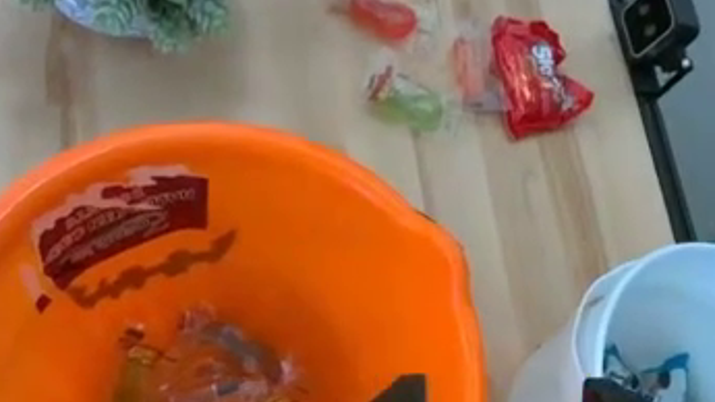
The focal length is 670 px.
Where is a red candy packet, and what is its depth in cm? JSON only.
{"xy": [550, 98], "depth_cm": 44.7}
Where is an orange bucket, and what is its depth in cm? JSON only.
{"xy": [278, 237], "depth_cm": 27.4}
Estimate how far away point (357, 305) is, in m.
0.286
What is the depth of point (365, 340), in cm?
29.1
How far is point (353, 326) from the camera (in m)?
0.294
